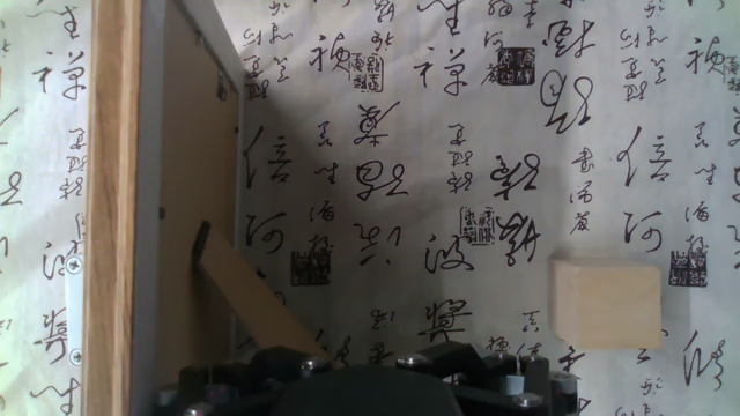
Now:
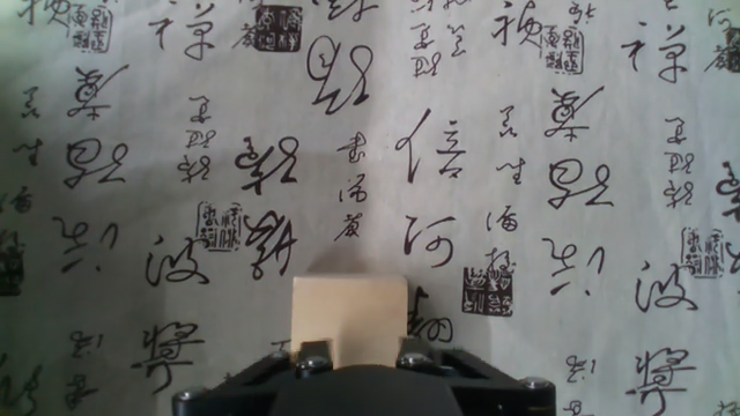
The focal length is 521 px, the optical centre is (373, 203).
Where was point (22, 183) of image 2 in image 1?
[325, 198]
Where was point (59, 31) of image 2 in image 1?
[342, 76]
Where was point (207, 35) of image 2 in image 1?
[461, 74]
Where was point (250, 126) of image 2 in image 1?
[497, 146]
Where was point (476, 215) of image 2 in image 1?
[678, 209]
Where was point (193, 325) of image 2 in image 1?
[463, 301]
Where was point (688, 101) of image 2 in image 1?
out of view
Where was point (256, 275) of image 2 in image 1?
[509, 262]
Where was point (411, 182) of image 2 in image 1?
[627, 185]
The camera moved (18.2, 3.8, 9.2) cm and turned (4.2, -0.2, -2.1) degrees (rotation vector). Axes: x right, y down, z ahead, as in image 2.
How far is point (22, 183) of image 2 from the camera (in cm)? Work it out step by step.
Match in image 1: (325, 198)
Lens distortion: small
Without the rotation = (325, 198) rotated by (-4.2, 0.2, 2.1) degrees = (326, 234)
Parallax in x = 326 - 22 = 304 px
Pixels from centre = 326 - 373 = -47 px
Depth = (focal length * move right - pixels from centre * move ahead) / parallax = (521 * 18.2 - (-47) * 9.2) / 304 = (9482.2 - (-432.4)) / 304 = 9914.6 / 304 = 32.6 cm
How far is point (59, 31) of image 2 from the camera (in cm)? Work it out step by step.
Match in image 1: (342, 76)
Lens distortion: small
Without the rotation = (342, 76) rotated by (-4.2, 0.2, 2.1) degrees = (348, 115)
Parallax in x = 348 - 59 = 289 px
Pixels from centre = 348 - 373 = -25 px
Depth = (focal length * move right - pixels from centre * move ahead) / parallax = (521 * 18.2 - (-25) * 9.2) / 289 = (9482.2 - (-230)) / 289 = 9712.2 / 289 = 33.6 cm
